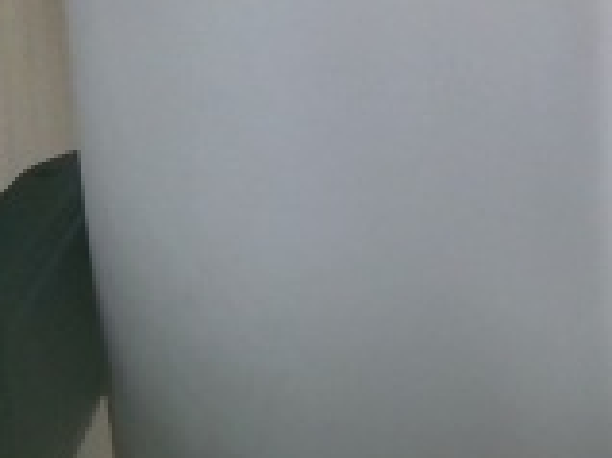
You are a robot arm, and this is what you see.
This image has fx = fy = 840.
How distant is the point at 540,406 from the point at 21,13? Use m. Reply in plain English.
The point at 21,13 and the point at 540,406 sit about 0.191m from each other.
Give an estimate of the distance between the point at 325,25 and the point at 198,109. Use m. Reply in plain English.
Taking depth into account, the point at 325,25 and the point at 198,109 are 0.011m apart.
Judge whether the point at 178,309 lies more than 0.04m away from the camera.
Yes
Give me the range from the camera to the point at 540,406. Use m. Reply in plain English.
Looking through the camera, the point at 540,406 is about 0.060m away.
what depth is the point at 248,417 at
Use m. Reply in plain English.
The point at 248,417 is at a depth of 0.066m.
